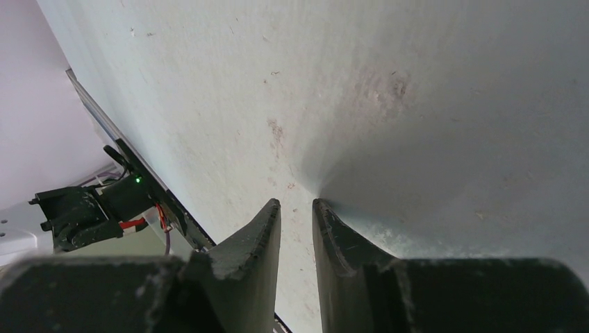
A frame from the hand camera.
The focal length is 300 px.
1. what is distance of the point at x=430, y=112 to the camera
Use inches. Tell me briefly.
Maybe 3 inches.
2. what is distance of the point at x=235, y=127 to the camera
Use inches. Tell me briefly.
Maybe 7 inches.
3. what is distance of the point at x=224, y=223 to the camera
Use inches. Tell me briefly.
Maybe 12 inches.
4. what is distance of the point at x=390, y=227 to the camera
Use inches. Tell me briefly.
Maybe 5 inches.
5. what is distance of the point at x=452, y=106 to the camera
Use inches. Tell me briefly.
Maybe 3 inches.
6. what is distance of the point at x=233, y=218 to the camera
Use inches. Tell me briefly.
Maybe 11 inches.
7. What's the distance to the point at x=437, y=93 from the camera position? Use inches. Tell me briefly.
3 inches from the camera.
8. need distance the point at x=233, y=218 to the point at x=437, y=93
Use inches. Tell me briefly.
Roughly 9 inches in a straight line.
